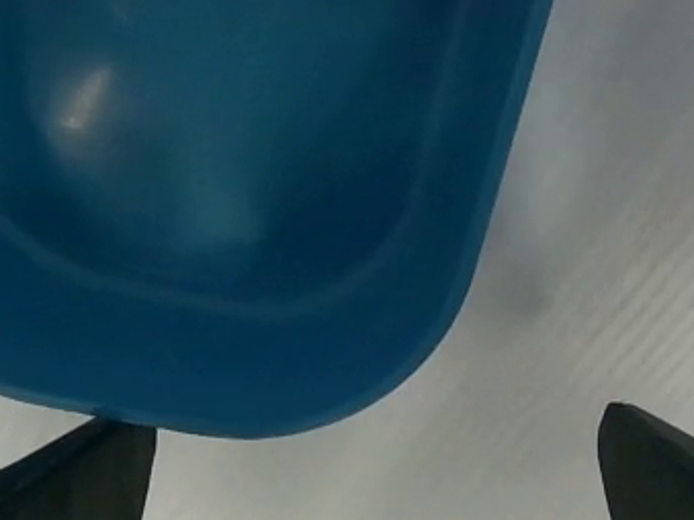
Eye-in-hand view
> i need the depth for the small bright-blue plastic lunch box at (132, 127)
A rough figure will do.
Roughly 154 mm.
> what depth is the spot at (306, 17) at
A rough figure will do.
Depth: 146 mm.
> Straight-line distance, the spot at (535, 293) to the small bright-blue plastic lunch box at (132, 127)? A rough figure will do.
Roughly 86 mm in a straight line.
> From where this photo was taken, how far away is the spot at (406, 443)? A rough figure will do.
179 mm, roughly.
